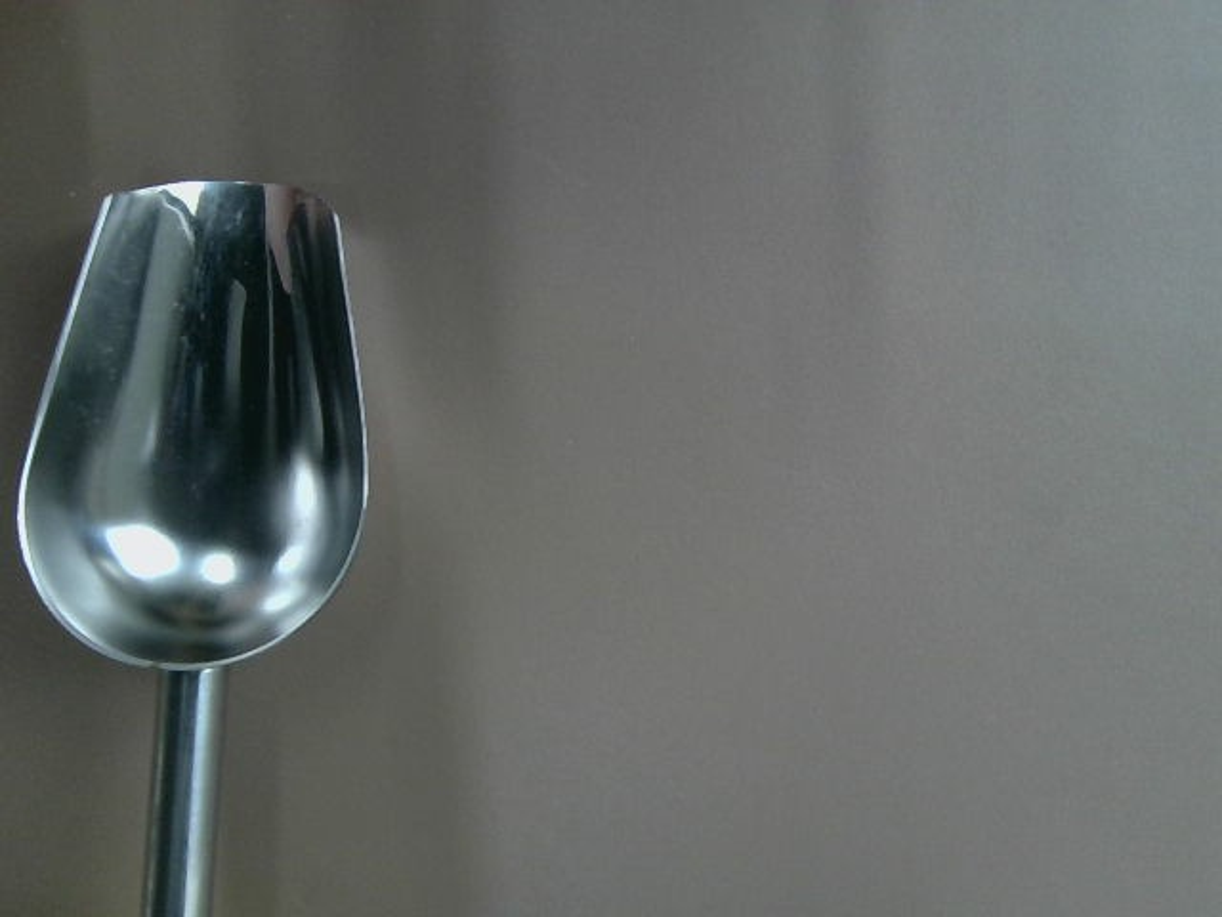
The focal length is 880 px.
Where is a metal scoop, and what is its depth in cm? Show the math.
Pixel: (193, 482)
Endpoints: (19, 502), (336, 581)
Apparent size = √((336 - 19)² + (581 - 502)²) = 327 px
Real size ≈ 9.2 cm
Distance = focal length × real size / apparent size = 880 × 9.2 / 327 = 24.8 cm
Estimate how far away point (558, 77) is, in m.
0.286
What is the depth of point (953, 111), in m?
0.292
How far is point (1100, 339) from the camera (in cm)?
30.0
